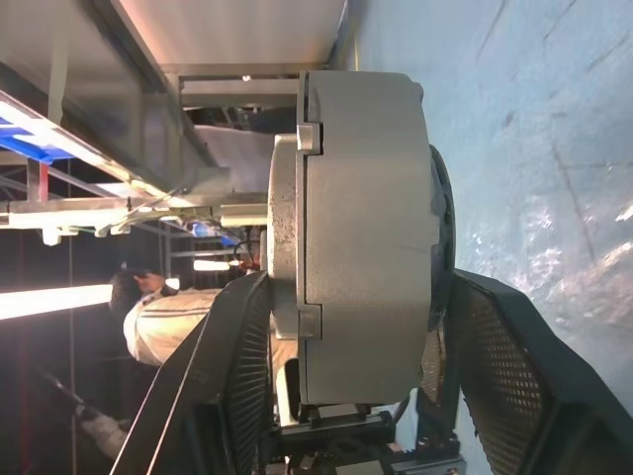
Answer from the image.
The range offset of the spot at pixel (532, 200) beyond the spot at pixel (245, 427) is 13.9cm.
Of the spot at pixel (346, 304) and the spot at pixel (626, 203), the one in front from the camera's view is the spot at pixel (346, 304).
The distance separating the spot at pixel (547, 129) and the spot at pixel (591, 287) is roughly 8.0cm.
The spot at pixel (623, 149) appears at a camera distance of 15.0cm.
Looking through the camera, the spot at pixel (547, 129) is about 19.3cm away.
Measured in 3D, the distance from the spot at pixel (245, 427) to the spot at pixel (623, 149) is 17.1cm.
